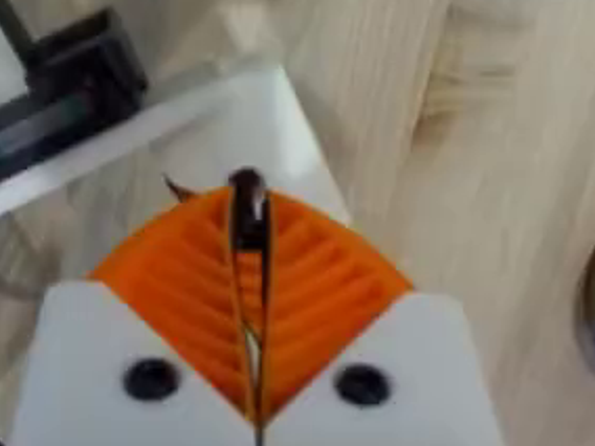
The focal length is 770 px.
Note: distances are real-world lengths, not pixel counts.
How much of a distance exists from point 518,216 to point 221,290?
0.992 ft

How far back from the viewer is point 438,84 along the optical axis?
40.1cm

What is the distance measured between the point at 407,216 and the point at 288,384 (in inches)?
11.34

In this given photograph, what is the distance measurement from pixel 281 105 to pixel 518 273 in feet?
0.957

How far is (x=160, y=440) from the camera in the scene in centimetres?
12.4

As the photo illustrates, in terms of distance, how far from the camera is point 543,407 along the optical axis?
48.7 centimetres

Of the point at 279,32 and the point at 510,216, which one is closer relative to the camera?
the point at 279,32

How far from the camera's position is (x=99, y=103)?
0.578 feet

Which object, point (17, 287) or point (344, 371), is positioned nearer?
point (344, 371)

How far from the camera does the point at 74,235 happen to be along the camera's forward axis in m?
0.390

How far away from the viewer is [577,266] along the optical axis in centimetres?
45.7

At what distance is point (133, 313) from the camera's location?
151mm

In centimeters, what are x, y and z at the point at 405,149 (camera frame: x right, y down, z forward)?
(5.6, -3.9, 41.0)

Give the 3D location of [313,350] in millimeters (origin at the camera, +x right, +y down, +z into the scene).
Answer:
(3, 25, 152)

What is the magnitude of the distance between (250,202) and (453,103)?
0.240 meters

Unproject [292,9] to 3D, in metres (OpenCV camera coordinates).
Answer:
(-0.003, -0.105, 0.372)

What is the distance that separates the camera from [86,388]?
13.3 centimetres

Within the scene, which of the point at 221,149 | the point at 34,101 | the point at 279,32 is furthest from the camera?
the point at 279,32

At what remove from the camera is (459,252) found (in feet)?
1.437

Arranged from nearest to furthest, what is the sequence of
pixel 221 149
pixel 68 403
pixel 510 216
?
pixel 68 403 < pixel 221 149 < pixel 510 216

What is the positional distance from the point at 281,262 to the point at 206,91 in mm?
46

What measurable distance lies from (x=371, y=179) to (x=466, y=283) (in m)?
0.087

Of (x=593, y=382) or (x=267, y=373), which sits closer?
(x=267, y=373)
